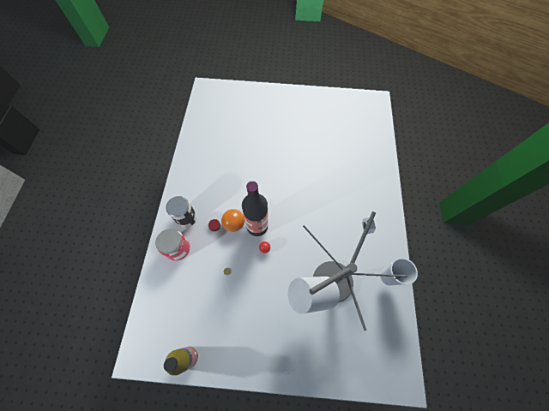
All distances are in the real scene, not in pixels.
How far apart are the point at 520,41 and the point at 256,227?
2466mm

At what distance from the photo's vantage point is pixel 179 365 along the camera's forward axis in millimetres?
667

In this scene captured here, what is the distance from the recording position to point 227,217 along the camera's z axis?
35.10 inches

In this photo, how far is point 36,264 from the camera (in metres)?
1.60

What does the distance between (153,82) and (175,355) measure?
7.126ft

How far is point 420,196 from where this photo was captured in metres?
1.81

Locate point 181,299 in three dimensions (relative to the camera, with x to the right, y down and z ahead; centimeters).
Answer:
(-29.3, 29.5, 85.4)

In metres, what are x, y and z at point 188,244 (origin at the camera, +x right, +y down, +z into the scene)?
(-0.284, 0.129, 0.895)

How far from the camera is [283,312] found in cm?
84.2

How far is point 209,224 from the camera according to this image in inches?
37.00

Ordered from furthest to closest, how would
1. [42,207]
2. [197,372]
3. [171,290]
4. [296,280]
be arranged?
1. [42,207]
2. [171,290]
3. [197,372]
4. [296,280]

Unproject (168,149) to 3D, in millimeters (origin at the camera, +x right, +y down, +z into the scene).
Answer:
(-756, -401, 1935)

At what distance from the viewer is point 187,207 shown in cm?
86.2

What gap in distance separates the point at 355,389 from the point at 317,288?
0.40m

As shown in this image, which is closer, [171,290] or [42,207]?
[171,290]

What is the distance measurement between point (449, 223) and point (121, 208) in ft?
6.90

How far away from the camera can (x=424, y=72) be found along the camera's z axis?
228.4 centimetres

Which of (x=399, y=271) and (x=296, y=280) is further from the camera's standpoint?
(x=399, y=271)

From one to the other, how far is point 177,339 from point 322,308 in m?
0.45

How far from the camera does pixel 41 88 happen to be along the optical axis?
7.063 feet

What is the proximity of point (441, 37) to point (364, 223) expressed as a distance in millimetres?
2303

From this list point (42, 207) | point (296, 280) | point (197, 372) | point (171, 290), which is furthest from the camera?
point (42, 207)

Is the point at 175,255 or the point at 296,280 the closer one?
the point at 296,280
